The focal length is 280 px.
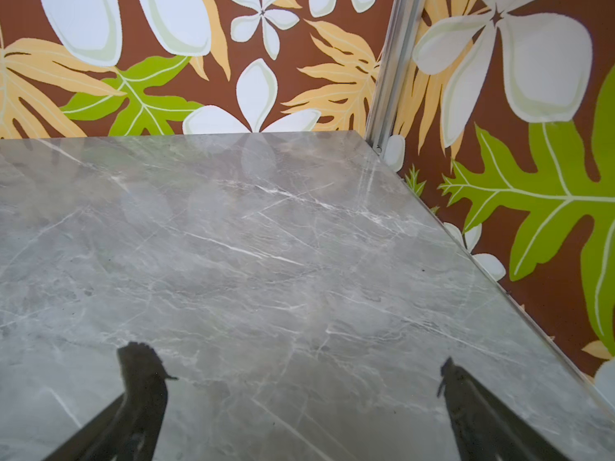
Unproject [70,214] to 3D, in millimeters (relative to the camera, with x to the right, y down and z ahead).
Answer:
(-245, -16, 284)

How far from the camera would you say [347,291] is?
246mm

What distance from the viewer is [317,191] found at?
13.91 inches

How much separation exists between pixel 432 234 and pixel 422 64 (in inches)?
10.19

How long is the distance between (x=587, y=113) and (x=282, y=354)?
0.31m

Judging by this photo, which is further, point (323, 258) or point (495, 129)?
point (495, 129)

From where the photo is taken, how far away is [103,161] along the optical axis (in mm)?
358

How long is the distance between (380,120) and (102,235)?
1.455ft

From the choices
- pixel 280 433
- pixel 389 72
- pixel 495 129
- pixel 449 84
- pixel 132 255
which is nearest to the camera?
pixel 280 433

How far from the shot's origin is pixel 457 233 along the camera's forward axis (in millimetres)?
384

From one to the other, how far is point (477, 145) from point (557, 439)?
0.27m

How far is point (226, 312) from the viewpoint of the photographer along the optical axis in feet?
0.72

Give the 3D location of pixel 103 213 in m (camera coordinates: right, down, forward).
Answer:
(-0.214, -0.017, 0.289)

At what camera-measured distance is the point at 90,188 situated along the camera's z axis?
1.039ft

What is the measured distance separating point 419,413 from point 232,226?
22.0cm

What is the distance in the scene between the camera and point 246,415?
173 mm

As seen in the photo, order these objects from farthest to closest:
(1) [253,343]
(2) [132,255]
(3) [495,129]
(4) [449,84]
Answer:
(4) [449,84] → (3) [495,129] → (2) [132,255] → (1) [253,343]

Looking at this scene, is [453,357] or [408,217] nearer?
[453,357]

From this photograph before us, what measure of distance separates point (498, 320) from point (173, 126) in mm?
475

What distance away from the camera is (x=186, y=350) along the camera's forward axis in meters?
0.20

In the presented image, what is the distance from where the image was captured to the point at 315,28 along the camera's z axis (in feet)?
1.32

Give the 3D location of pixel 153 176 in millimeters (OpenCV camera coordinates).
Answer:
(-194, -64, 346)

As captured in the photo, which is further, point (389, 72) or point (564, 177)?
point (389, 72)
